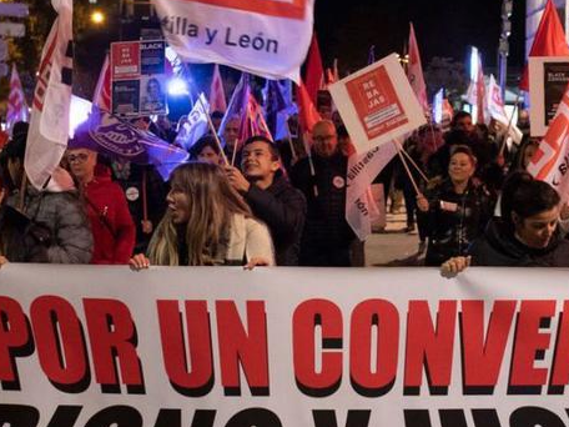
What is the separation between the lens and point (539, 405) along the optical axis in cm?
525

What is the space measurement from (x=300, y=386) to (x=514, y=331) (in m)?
0.87

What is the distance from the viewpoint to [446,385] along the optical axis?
5.28 metres

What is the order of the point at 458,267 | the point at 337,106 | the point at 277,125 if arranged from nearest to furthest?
the point at 458,267
the point at 337,106
the point at 277,125

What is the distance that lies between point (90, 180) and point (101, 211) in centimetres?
26

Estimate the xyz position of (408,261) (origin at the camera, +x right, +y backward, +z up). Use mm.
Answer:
(1641, -17880, -635)

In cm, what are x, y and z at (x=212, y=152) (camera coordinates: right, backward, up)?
(-47, -896, 40)

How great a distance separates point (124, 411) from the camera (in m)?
5.40

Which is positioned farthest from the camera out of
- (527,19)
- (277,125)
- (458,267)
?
(527,19)

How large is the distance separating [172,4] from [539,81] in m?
4.71

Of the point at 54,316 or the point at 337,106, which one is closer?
the point at 54,316

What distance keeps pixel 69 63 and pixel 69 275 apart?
54.2 inches

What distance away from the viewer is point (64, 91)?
21.1 ft

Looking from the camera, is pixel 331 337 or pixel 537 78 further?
pixel 537 78

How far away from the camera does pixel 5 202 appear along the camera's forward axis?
6.09 meters

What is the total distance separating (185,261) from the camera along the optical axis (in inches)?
232

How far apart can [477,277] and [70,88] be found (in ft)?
7.49

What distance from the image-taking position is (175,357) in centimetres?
539

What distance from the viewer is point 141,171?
38.9 ft

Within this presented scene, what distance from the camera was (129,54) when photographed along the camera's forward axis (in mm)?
13660

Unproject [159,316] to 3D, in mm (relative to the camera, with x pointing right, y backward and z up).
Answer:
(-494, -5398, -407)

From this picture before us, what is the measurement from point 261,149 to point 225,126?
7.66 meters

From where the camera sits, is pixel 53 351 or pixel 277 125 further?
pixel 277 125
